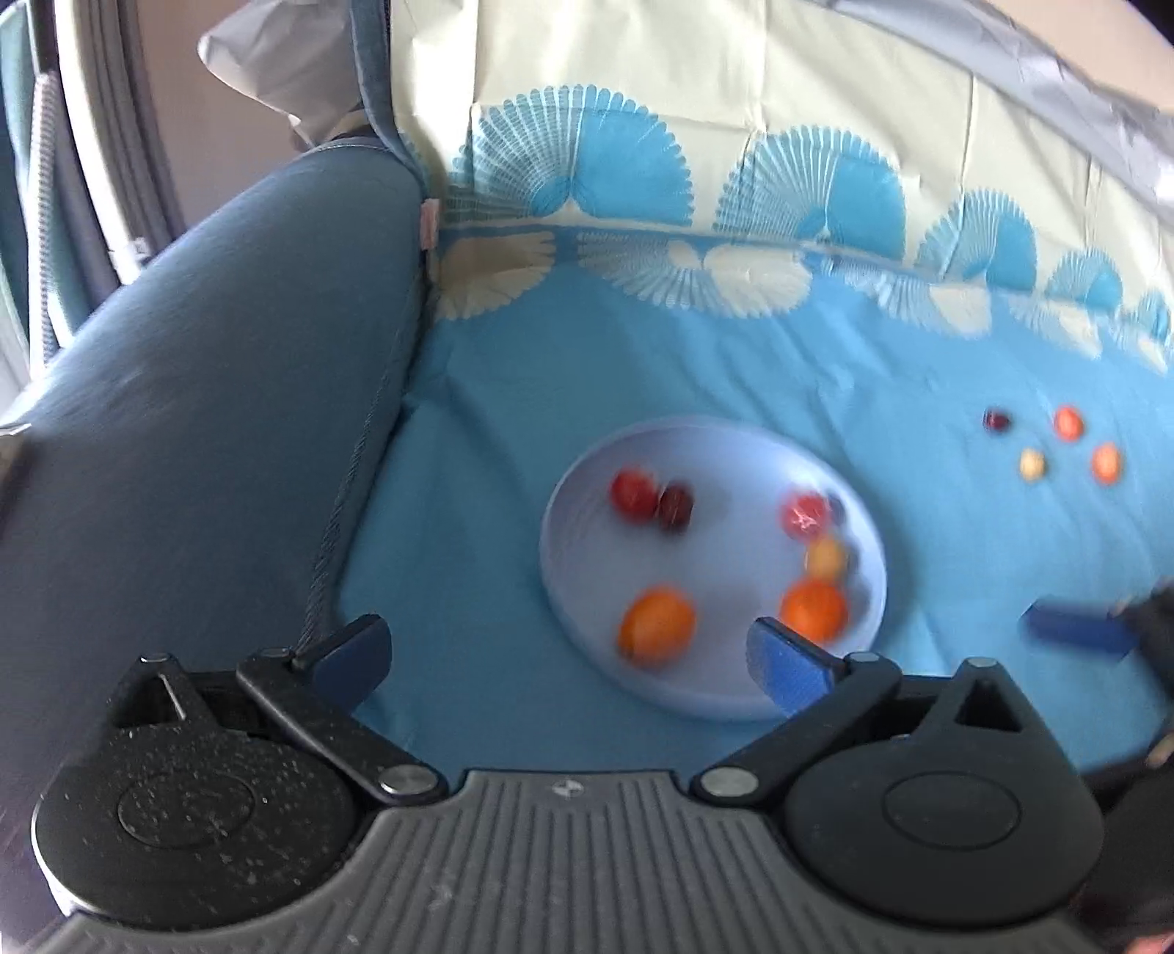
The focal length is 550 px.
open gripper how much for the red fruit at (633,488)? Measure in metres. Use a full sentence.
The real width of the red fruit at (633,488) is roughly 0.029 metres.
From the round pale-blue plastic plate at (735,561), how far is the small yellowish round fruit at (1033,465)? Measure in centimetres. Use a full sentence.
Measured in 3D, the distance from the round pale-blue plastic plate at (735,561) to the small yellowish round fruit at (1033,465) is 31.5 centimetres.
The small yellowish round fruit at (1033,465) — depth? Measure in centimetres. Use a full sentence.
The small yellowish round fruit at (1033,465) has a depth from the camera of 35.0 centimetres.
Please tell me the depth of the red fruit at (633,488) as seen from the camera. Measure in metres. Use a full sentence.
From the viewpoint of this photo, the red fruit at (633,488) is 0.321 metres away.
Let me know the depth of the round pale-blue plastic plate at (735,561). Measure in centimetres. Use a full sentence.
The round pale-blue plastic plate at (735,561) has a depth from the camera of 30.8 centimetres.
